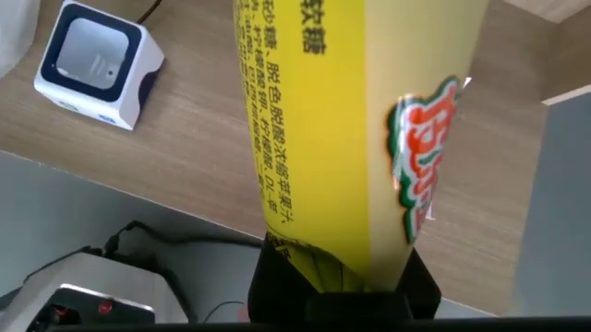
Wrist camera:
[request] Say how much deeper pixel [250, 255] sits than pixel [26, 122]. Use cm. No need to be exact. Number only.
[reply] 70
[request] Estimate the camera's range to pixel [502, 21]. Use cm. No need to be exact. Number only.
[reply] 49
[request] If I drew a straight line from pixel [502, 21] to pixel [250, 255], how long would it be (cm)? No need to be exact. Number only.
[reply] 94
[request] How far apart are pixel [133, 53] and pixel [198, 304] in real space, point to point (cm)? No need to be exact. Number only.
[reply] 90
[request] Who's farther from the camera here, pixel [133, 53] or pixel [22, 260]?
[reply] pixel [22, 260]
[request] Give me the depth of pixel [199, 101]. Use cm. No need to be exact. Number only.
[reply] 40
